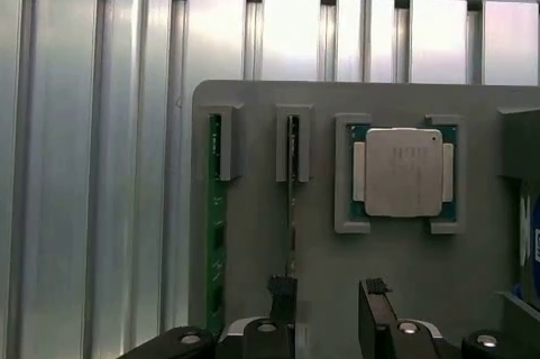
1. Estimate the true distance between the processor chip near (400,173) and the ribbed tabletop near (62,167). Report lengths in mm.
172 millimeters
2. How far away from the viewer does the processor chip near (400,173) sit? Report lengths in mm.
214 millimeters
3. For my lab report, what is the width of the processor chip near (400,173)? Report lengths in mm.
37 millimeters
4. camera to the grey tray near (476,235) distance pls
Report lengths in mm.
228 millimeters
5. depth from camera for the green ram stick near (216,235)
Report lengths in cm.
21.0 centimeters
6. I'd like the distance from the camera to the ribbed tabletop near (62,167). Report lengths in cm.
22.7 centimeters
